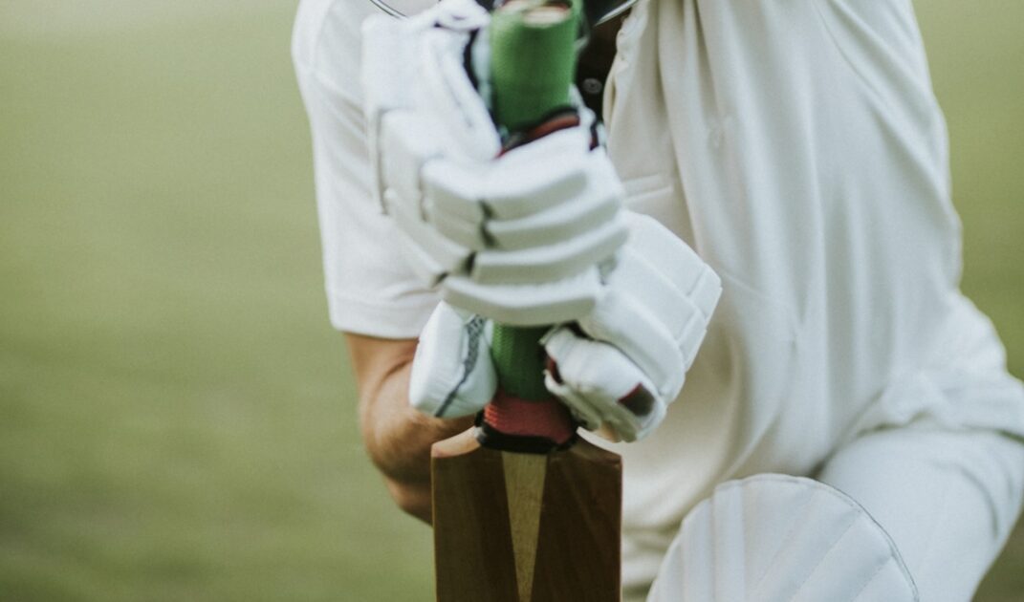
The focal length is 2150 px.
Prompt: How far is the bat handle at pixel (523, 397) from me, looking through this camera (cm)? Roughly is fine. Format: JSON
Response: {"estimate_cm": 121}

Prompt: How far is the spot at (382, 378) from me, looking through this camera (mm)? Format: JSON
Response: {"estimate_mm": 1666}

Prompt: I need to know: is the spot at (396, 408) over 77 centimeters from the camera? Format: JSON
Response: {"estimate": true}

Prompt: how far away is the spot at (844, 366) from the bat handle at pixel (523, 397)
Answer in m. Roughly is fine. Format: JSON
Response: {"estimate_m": 0.42}

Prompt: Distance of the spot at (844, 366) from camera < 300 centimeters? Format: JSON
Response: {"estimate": true}

